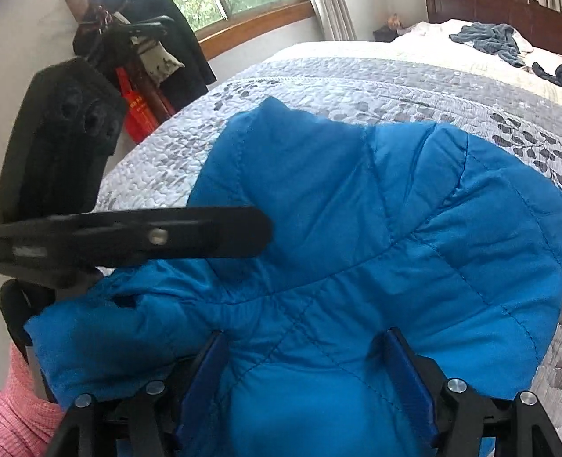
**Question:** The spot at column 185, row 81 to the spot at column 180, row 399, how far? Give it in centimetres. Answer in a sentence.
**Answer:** The actual distance between the spot at column 185, row 81 and the spot at column 180, row 399 is close to 130.2cm.

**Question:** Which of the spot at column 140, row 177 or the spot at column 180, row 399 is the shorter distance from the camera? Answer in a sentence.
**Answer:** Looking at the spot at column 140, row 177 and the spot at column 180, row 399, what sits nearer the lens is the spot at column 180, row 399.

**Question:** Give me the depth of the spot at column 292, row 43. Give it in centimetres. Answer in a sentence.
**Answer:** The image puts the spot at column 292, row 43 at a depth of 162.1cm.

